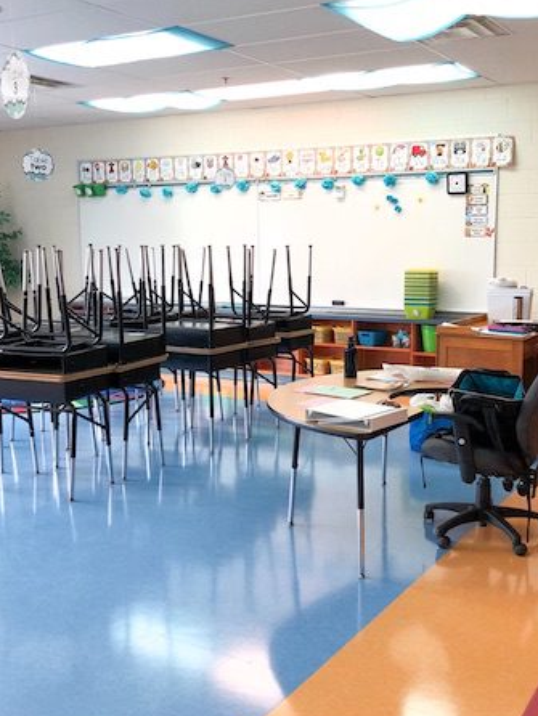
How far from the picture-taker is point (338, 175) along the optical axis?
7999 mm

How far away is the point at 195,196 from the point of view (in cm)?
897

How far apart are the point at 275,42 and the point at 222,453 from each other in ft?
9.19

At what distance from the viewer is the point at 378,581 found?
3434 mm

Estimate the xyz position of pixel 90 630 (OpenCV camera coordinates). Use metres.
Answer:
(-0.67, 1.02, 3.05)

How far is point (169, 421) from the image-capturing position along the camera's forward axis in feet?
21.5

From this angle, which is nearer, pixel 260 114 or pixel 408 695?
pixel 408 695

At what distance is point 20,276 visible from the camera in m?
10.5

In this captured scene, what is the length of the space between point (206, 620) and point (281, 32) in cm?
376

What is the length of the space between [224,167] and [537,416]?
581 cm

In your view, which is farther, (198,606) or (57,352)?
(57,352)

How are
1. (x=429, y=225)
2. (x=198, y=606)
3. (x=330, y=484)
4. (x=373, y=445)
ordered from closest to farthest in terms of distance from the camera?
(x=198, y=606) → (x=330, y=484) → (x=373, y=445) → (x=429, y=225)

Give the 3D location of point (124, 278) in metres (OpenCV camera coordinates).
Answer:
(-1.75, -0.96, 9.95)

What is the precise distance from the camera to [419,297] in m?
7.28

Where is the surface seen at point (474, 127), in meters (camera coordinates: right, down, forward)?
(1.84, -2.06, 7.24)

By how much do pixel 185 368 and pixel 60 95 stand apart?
3417 mm

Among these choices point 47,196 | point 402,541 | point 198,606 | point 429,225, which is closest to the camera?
point 198,606

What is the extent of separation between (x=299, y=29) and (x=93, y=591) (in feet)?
11.9

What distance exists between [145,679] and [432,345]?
16.9 ft

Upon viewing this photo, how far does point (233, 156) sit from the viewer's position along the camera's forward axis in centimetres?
859

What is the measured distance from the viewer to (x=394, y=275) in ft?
25.8

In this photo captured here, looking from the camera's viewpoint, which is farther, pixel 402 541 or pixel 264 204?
pixel 264 204

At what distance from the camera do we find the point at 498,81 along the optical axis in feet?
22.4
